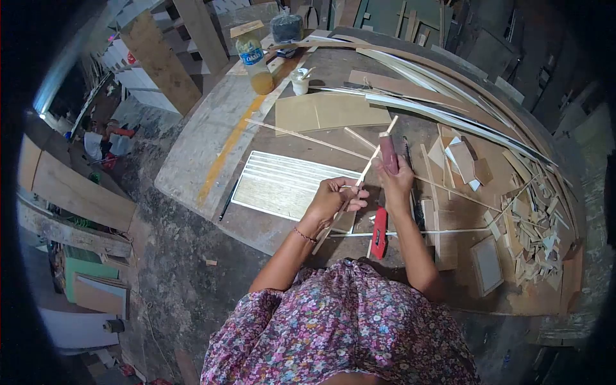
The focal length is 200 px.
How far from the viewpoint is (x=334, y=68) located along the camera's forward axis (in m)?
0.69

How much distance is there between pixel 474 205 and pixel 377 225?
0.34 meters

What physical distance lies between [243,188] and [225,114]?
41.5 cm

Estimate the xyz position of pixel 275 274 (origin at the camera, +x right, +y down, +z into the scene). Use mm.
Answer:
(-78, 133, 328)

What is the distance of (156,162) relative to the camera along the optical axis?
1.85 metres

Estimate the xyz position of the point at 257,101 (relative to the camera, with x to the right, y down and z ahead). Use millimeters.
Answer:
(-257, -405, 721)

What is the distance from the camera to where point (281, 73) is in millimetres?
770

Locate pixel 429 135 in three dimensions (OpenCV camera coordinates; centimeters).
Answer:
(37.6, -21.8, 57.2)

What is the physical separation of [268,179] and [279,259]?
27.0cm

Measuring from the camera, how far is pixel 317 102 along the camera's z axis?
601mm

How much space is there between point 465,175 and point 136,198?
10.476 feet

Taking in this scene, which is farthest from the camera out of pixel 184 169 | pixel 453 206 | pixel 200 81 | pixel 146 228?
pixel 200 81

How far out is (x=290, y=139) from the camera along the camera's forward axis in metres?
0.57

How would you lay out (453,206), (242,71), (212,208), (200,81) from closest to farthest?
(453,206) → (212,208) → (242,71) → (200,81)

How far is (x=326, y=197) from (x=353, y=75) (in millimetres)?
582

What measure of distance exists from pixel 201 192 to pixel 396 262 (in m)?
0.66

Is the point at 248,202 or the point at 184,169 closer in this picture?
the point at 248,202

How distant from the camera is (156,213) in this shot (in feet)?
5.26

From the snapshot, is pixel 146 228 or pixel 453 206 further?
pixel 146 228

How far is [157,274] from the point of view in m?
1.41

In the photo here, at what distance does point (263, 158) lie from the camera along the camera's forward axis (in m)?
0.56

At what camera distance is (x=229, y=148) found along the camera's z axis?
25.65 inches

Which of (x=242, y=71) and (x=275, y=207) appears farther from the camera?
(x=242, y=71)
